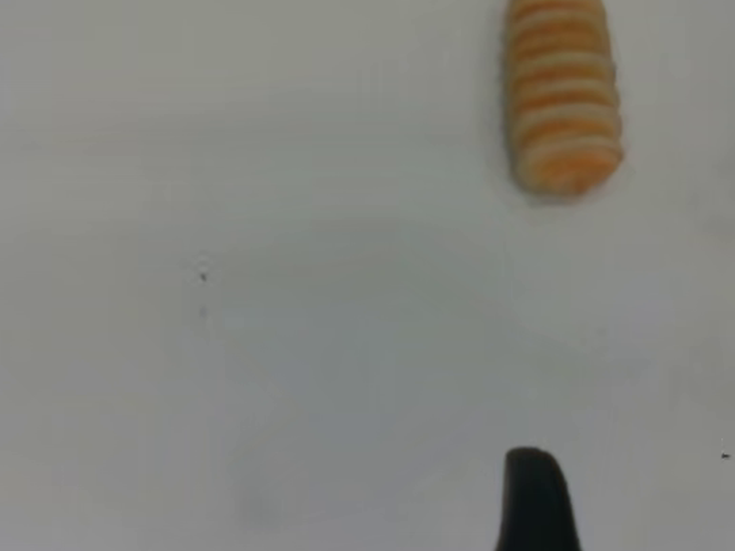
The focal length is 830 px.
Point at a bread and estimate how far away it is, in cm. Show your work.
Location: (562, 84)
Edges: (503, 90), (617, 90)
Size in the image = 617 − 503 = 114 px
Actual size ≈ 6.6 cm
Depth = focal length × actual size / size in the image = 830 × 6.6 / 114 = 48.1 cm
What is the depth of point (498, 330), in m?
0.459
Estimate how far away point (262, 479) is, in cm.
42.7
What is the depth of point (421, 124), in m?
0.505
